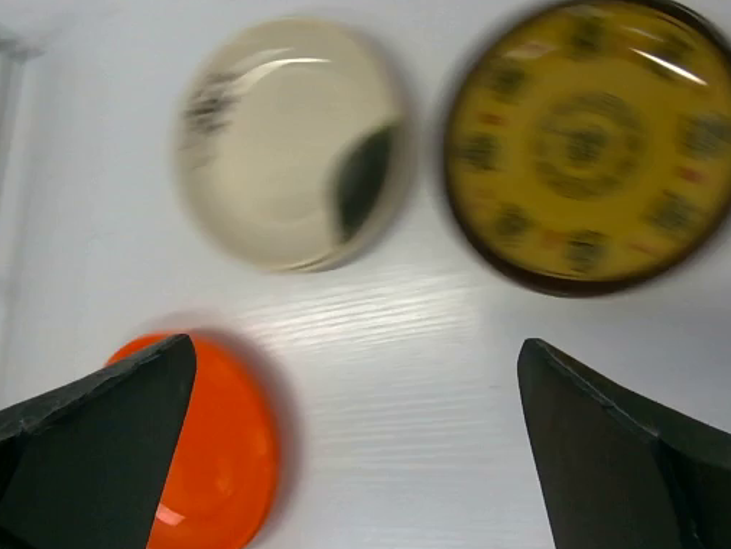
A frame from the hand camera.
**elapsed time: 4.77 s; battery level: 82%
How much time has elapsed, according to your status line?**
4.77 s

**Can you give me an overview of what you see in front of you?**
I see a white surface with three round dishes on it: a cream one with a dark green patch, a mustard yellow one with a dark rim and patterns, and a bright orange one. The orange one is partly hidden behind one of my dark gripper fingers. The picture is slightly blurry.

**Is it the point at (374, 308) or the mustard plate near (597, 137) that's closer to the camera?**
mustard plate near (597, 137)

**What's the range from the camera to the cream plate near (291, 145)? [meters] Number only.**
0.36

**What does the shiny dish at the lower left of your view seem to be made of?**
Probably glossy plastic

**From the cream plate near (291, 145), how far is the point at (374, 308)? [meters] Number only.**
0.12

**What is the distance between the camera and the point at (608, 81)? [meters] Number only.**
0.28

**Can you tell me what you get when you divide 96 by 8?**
Dividing 96 by 8 gives 12.

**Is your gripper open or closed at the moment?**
Open

